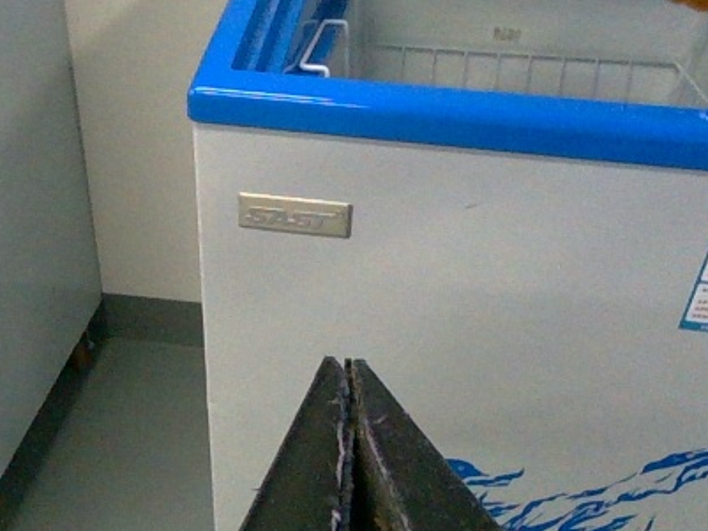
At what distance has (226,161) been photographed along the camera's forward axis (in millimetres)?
407

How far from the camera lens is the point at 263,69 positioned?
42.8cm

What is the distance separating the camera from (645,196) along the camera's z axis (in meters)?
0.401

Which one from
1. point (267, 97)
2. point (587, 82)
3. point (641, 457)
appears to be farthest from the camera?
point (587, 82)

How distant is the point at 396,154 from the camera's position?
1.300ft

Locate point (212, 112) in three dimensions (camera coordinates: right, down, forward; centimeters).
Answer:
(-7.9, -8.6, 38.7)

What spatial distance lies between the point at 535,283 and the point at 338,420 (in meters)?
0.370

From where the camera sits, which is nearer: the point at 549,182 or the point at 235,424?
the point at 549,182

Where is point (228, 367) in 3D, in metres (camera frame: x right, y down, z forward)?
(-0.090, 0.073, 0.499)

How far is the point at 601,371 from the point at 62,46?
78.6cm

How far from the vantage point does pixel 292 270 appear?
447 millimetres

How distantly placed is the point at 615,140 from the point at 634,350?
0.146 meters

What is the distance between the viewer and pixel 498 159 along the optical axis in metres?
0.394

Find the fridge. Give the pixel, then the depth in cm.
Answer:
(417, 120), 38.0 cm

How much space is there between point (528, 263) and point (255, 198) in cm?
16.7

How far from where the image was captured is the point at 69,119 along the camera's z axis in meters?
0.955

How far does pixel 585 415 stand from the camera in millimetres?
492

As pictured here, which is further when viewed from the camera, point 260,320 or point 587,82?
point 587,82
